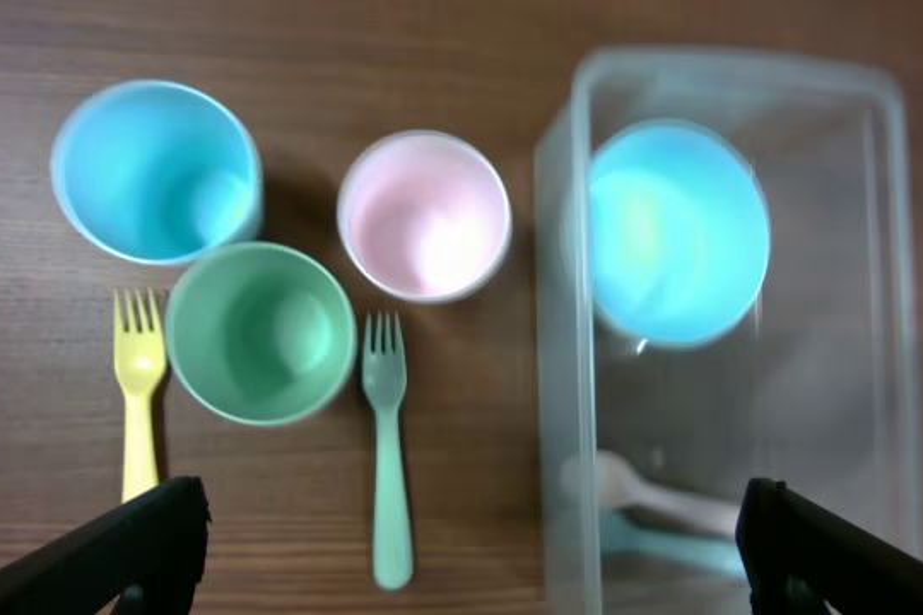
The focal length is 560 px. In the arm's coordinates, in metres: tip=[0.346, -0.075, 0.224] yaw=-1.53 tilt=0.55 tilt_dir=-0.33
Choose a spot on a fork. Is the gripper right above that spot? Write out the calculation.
Fork: pixel (382, 352)
Going straight down, the gripper lands at: (386, 387)
Error right in the image ≈ -0.002 m
Error up in the image ≈ 0.020 m
Image right, in the arm's axes = (cos(yaw), sin(yaw)) = (cos(-1.53), sin(-1.53)) = (0.041, -0.999)
Image up, in the arm's axes = (-sin(yaw), cos(yaw)) = (0.999, 0.041)
Move = error right × image right + error up × image up = -0.002 × (0.041, -0.999) + 0.020 × (0.999, 0.041) = (0.020, 0.003) m
Target = tip + move = (0.346, -0.075) + (0.020, 0.003) = (0.366, -0.072) m
Length of the move = √(0.020² + 0.003²) = 0.02022 m
Lined up (within 0.02 m)? 0.02022 ≥ 0.02, so no
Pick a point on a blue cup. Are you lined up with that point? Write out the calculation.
Blue cup: pixel (154, 159)
Going straight down, the gripper lands at: (386, 387)
Error right in the image ≈ -0.118 m
Error up in the image ≈ 0.117 m
Image right, in the arm's axes = (cos(yaw), sin(yaw)) = (cos(-1.53), sin(-1.53)) = (0.041, -0.999)
Image up, in the arm's axes = (-sin(yaw), cos(yaw)) = (0.999, 0.041)
Move = error right × image right + error up × image up = -0.118 × (0.041, -0.999) + 0.117 × (0.999, 0.041) = (0.112, 0.123) m
Target = tip + move = (0.346, -0.075) + (0.112, 0.123) = (0.458, 0.048) m
Length of the move = √(0.112² + 0.123²) = 0.166 m
Lined up (within 0.02 m)? 0.166 ≥ 0.02, so no
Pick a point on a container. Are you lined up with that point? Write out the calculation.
Container: pixel (785, 404)
Going straight down, the gripper lands at: (386, 387)
Error right in the image ≈ 0.278 m
Error up in the image ≈ -0.015 m
Image right, in the arm's axes = (cos(yaw), sin(yaw)) = (cos(-1.53), sin(-1.53)) = (0.041, -0.999)
Image up, in the arm's axes = (-sin(yaw), cos(yaw)) = (0.999, 0.041)
Move = error right × image right + error up × image up = 0.278 × (0.041, -0.999) + (-0.015) × (0.999, 0.041) = (-0.004, -0.278) m
Target = tip + move = (0.346, -0.075) + (-0.004, -0.278) = (0.342, -0.353) m
Length of the move = √((-0.004)² + (-0.278)²) = 0.278 m
Lined up (within 0.02 m)? 0.278 ≥ 0.02, so no
